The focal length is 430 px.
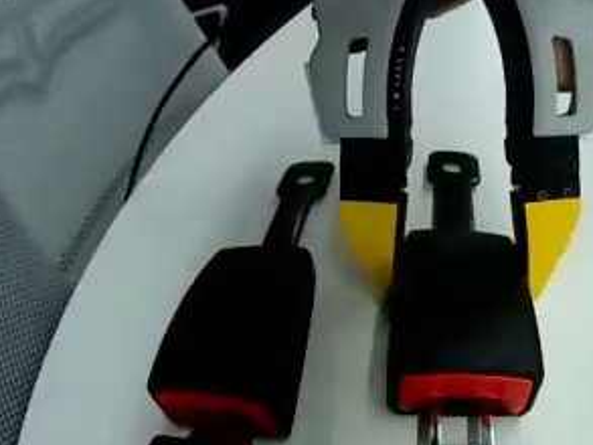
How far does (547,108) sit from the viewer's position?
12.3 cm

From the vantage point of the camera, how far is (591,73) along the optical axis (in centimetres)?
11.4

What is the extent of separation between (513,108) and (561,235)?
0.052 meters

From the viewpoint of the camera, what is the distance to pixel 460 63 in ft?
1.146

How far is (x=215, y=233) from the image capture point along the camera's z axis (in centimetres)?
23.5

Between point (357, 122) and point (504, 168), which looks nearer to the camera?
point (357, 122)

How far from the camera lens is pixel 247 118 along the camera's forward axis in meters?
0.327

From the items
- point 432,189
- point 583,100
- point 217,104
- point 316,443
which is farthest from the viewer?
point 217,104

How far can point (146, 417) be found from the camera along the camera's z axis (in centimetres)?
16.5

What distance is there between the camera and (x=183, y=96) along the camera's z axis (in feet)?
1.233

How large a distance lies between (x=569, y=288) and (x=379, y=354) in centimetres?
9.2

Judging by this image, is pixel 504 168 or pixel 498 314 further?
pixel 504 168

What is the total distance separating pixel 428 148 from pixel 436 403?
0.170 meters

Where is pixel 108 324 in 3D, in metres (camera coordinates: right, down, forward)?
(-0.103, 0.045, 0.209)

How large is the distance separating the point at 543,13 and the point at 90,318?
0.802ft

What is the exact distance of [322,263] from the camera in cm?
20.1

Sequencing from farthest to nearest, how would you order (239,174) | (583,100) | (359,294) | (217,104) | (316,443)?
(217,104) → (239,174) → (359,294) → (316,443) → (583,100)

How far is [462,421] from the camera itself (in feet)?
0.407

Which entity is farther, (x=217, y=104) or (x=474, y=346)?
(x=217, y=104)

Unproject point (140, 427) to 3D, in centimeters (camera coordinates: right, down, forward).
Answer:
(-7.3, 7.9, 16.2)

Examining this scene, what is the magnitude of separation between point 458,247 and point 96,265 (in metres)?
0.208

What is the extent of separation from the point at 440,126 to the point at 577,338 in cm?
17.2

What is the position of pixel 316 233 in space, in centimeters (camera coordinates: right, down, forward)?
(1.0, 0.6, 21.7)
